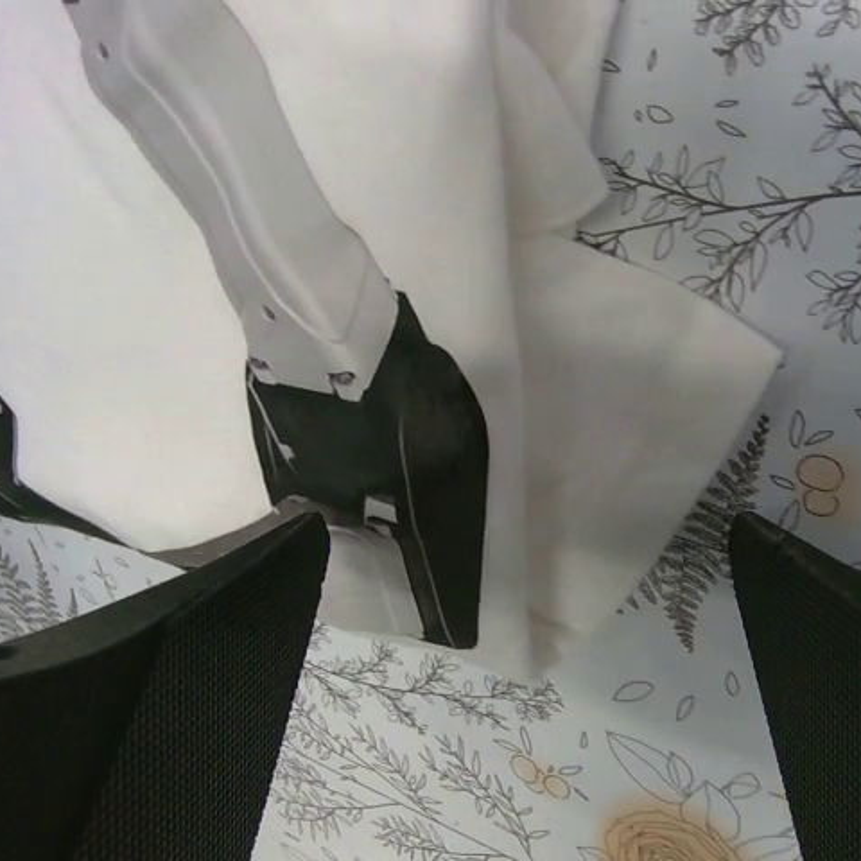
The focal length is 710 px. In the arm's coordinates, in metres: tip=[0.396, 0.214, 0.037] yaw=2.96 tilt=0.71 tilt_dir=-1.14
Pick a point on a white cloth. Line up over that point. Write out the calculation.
White cloth: at (438, 115)
Going straight down, the gripper lands at: (526, 529)
Error right in the picture ≈ -0.005 m
Error up in the picture ≈ 0.078 m
Picture right, in the arm's axes = (cos(yaw), sin(yaw)) = (cos(2.96), sin(2.96)) = (-0.984, 0.181)
Picture up, in the arm's axes = (-sin(yaw), cos(yaw)) = (-0.181, -0.984)
Move = error right · picture right + error up · picture up = -0.005 · (-0.984, 0.181) + 0.078 · (-0.181, -0.984) = (-0.009, -0.078) m
Target = tip + move = (0.396, 0.214) + (-0.009, -0.078) = (0.387, 0.136) m
Length of the move = √((-0.009)² + (-0.078)²) = 0.079 m
Lined up to begin with (within 0.02 m)? 0.079 ≥ 0.02, so no
